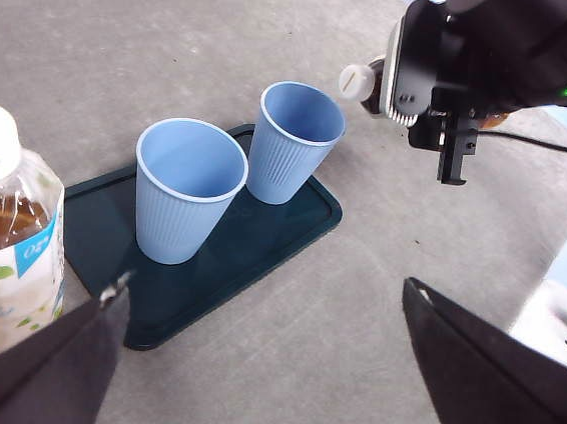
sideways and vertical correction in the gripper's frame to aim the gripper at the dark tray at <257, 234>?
1.0 cm left, 13.2 cm down

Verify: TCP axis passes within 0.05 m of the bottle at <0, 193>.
no

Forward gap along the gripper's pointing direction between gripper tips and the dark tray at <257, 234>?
approx. 29.8 cm

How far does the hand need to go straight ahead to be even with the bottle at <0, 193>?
approx. 7.0 cm

